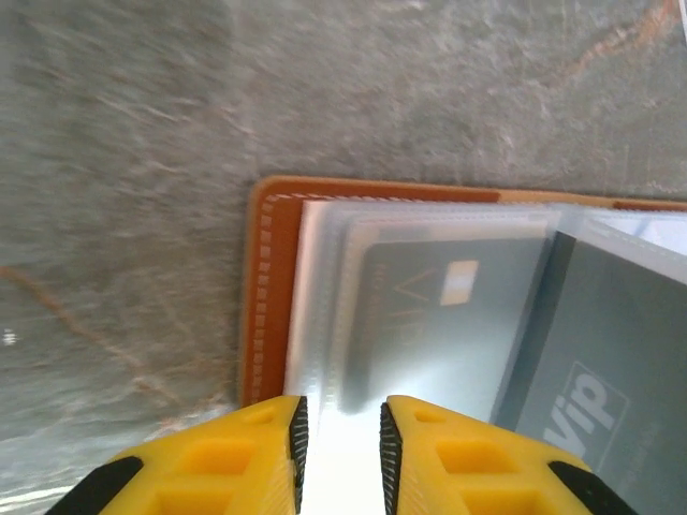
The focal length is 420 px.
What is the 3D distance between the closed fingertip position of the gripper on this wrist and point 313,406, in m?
0.01

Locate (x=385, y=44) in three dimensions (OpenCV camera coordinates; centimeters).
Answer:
(0.9, -4.0, 7.9)

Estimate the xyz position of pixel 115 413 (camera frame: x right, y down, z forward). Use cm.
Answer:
(-4.7, 3.2, 8.7)

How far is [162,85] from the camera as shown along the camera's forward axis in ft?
0.22

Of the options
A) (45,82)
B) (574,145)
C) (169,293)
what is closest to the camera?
(45,82)

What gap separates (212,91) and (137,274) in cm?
3.6

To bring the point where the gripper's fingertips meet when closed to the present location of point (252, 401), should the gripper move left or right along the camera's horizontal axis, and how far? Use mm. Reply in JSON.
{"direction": "left", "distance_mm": 21}

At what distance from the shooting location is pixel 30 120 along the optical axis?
0.205 ft

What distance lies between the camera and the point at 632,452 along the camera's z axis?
0.09 m

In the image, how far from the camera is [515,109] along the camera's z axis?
0.10 m

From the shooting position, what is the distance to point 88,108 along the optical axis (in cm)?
6.5

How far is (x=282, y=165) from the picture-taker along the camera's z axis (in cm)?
8.1

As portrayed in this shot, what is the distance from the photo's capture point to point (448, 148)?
0.308 feet

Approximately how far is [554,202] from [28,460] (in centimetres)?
13.6

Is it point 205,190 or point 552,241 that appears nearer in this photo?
point 205,190

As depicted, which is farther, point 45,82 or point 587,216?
point 587,216

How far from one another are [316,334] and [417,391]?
0.119ft

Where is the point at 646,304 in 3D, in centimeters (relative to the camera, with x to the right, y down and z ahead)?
(6.4, 1.0, 8.7)

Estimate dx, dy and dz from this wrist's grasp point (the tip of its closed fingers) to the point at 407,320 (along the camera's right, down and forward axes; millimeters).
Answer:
(15, -20, 8)

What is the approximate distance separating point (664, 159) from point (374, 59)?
10.3 centimetres

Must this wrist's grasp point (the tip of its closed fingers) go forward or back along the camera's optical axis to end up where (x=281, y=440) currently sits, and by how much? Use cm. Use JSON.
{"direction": "back", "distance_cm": 2.3}

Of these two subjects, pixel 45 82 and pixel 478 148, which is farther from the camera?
pixel 478 148

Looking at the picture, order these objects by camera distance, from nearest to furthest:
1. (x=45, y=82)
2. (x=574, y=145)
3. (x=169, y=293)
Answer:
(x=45, y=82)
(x=169, y=293)
(x=574, y=145)

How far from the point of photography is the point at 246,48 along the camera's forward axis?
7.0 centimetres

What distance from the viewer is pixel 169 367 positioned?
0.289ft

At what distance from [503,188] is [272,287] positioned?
0.204 feet

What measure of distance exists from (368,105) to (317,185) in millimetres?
19
